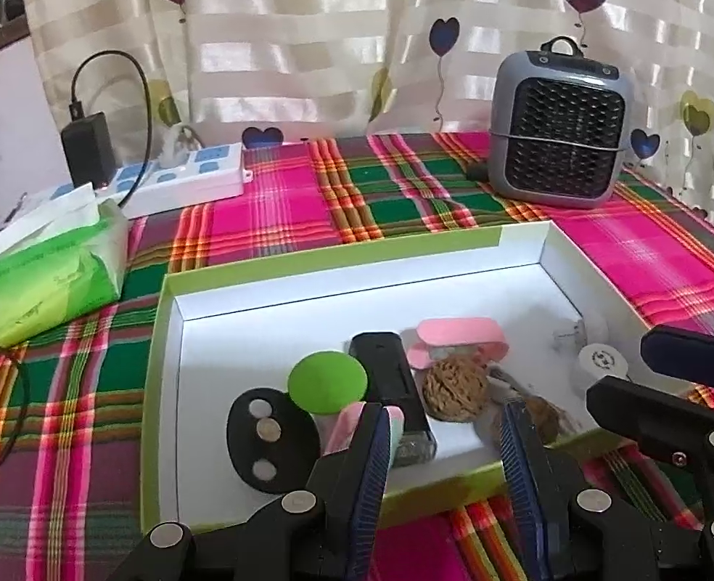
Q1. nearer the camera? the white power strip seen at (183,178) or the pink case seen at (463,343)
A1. The pink case.

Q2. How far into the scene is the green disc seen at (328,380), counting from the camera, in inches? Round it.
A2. 7 in.

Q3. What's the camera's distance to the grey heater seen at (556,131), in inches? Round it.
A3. 12 in.

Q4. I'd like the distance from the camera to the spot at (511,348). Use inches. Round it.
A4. 9 in.

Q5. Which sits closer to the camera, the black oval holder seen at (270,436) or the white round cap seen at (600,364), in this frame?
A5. The black oval holder.

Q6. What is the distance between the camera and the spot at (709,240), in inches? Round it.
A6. 13 in.

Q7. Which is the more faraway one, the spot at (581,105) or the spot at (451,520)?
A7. The spot at (581,105).

